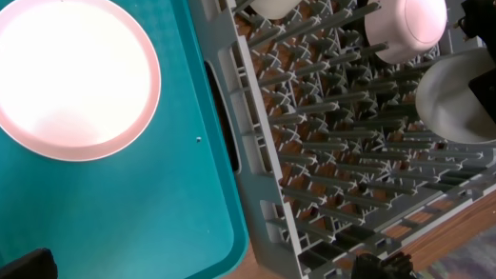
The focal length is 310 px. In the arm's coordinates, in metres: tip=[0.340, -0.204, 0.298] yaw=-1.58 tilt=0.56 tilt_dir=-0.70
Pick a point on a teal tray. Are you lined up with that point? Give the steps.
Teal tray: at (132, 213)
Going straight down, the gripper lands at: (110, 173)
Gap right in the image ≈ 0.026 m
Gap up in the image ≈ -0.051 m
Image right, in the arm's axes = (cos(yaw), sin(yaw)) = (cos(-1.58), sin(-1.58)) = (-0.009, -1.000)
Image up, in the arm's axes = (-sin(yaw), cos(yaw)) = (1.000, -0.009)
Move = gap right × image right + gap up × image up = 0.026 × (-0.009, -1.000) + (-0.051) × (1.000, -0.009) = (-0.051, -0.026) m
New position = tip + move = (0.340, -0.204) + (-0.051, -0.026) = (0.289, -0.230) m
Distance to move = √((-0.051)² + (-0.026)²) = 0.057 m
Lined up (within 0.02 m)? 0.057 ≥ 0.02, so no
